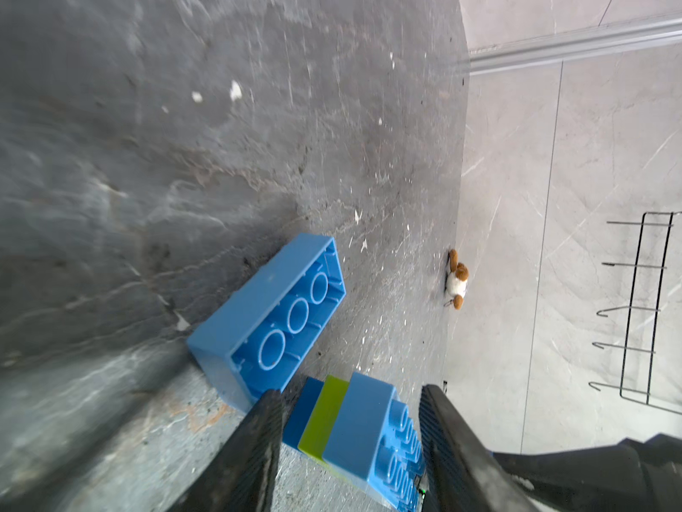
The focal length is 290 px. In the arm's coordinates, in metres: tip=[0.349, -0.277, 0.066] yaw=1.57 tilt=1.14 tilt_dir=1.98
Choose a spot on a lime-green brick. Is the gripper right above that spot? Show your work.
Lime-green brick: pixel (328, 404)
Going straight down, the gripper lands at: (288, 386)
Gap right in the picture ≈ 0.028 m
Gap up in the picture ≈ -0.024 m
Picture right, in the arm's axes = (cos(yaw), sin(yaw)) = (cos(1.57), sin(1.57)) = (0.001, 1.000)
Picture up, in the arm's axes = (-sin(yaw), cos(yaw)) = (-1.000, 0.001)
Move = gap right × picture right + gap up × picture up = 0.028 × (0.001, 1.000) + (-0.024) × (-1.000, 0.001) = (0.024, 0.028) m
New position = tip + move = (0.349, -0.277) + (0.024, 0.028) = (0.373, -0.249) m
Distance to move = √(0.024² + 0.028²) = 0.037 m
Lined up (within 0.02 m)? 0.037 ≥ 0.02, so no
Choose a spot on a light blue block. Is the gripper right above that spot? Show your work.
Light blue block: pixel (254, 340)
Going straight down, the gripper lands at: (288, 386)
Gap right in the picture ≈ -0.013 m
Gap up in the picture ≈ 0.021 m
Picture right, in the arm's axes = (cos(yaw), sin(yaw)) = (cos(1.57), sin(1.57)) = (0.001, 1.000)
Picture up, in the arm's axes = (-sin(yaw), cos(yaw)) = (-1.000, 0.001)
Move = gap right × picture right + gap up × picture up = -0.013 × (0.001, 1.000) + 0.021 × (-1.000, 0.001) = (-0.021, -0.013) m
New position = tip + move = (0.349, -0.277) + (-0.021, -0.013) = (0.328, -0.290) m
Distance to move = √((-0.021)² + (-0.013)²) = 0.025 m
Lined up (within 0.02 m)? 0.025 ≥ 0.02, so no
